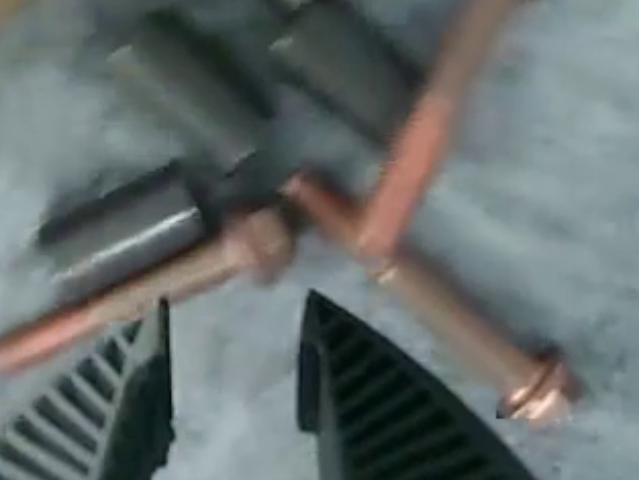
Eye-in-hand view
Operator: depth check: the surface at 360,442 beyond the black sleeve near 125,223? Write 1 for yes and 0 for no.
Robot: 0
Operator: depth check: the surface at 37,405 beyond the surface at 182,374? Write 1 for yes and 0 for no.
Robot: 0
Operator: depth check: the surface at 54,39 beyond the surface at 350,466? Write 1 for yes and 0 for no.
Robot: 1
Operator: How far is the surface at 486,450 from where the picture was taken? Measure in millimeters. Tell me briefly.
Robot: 100 mm or so.
